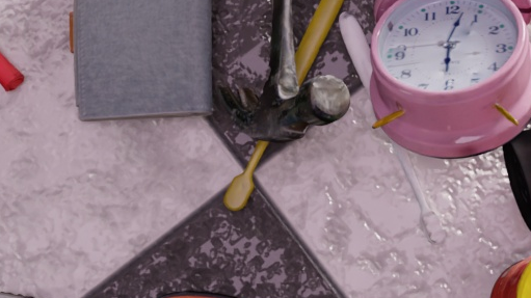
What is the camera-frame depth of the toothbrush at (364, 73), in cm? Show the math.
Edge pixels: (343, 12), (437, 243)
Actual size across the line of sight ≈ 17.6 cm
Apparent size = √((437 - 343)² + (243 - 12)²) = 249 px
Focal length ≈ 950 px
Depth = focal length · actual size / apparent size = 950 · 17.6 / 249 = 67.1 cm
